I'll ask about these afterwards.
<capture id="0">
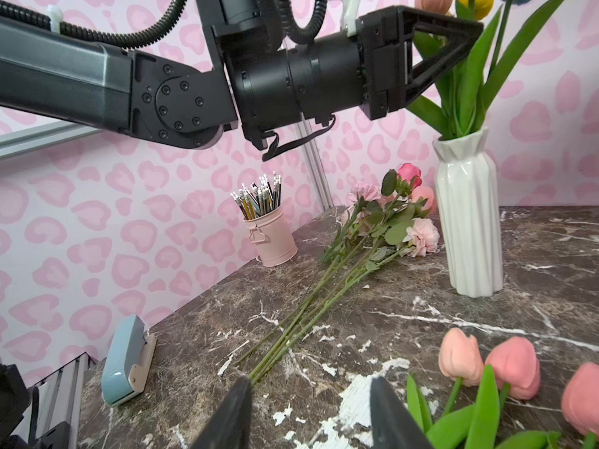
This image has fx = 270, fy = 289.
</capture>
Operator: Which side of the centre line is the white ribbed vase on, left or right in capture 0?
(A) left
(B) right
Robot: B
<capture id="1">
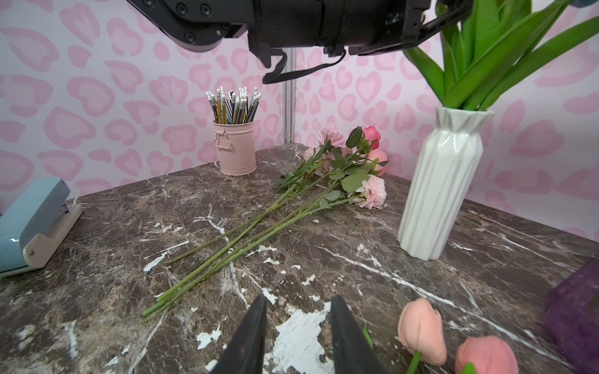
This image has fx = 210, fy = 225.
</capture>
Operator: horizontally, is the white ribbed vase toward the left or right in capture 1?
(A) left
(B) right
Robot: B
